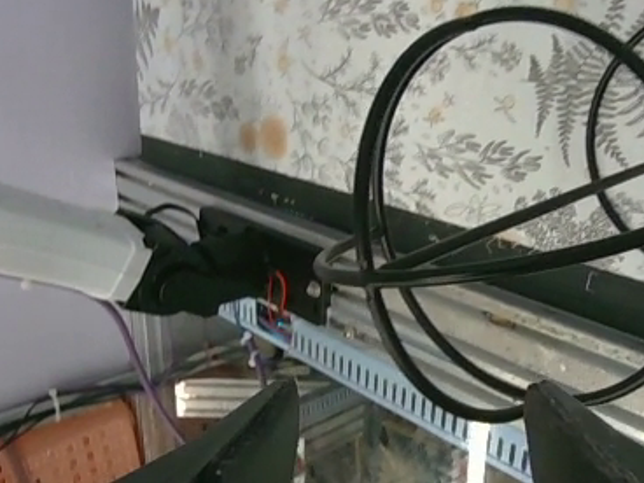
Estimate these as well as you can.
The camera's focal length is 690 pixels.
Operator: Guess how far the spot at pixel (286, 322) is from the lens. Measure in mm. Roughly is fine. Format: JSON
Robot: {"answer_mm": 673}
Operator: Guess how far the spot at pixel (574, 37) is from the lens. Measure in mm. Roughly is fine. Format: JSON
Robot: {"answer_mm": 396}
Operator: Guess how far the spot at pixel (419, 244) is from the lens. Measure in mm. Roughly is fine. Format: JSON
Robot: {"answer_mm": 532}
